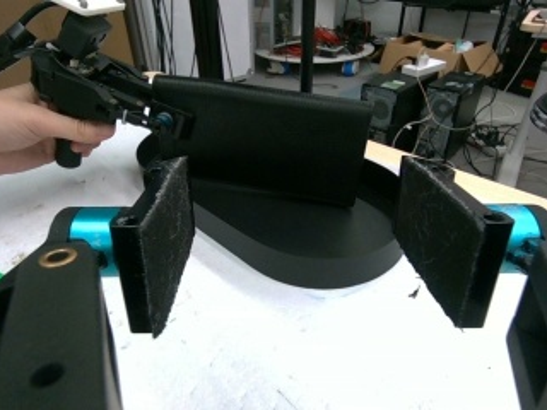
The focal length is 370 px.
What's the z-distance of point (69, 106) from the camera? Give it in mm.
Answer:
298 millimetres
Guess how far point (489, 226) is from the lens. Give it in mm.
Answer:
73 millimetres
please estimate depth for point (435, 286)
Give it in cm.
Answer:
9.1 centimetres
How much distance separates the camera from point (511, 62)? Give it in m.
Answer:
2.350 metres
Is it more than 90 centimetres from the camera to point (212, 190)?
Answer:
nope
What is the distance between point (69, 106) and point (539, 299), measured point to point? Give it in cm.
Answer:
33.0 centimetres
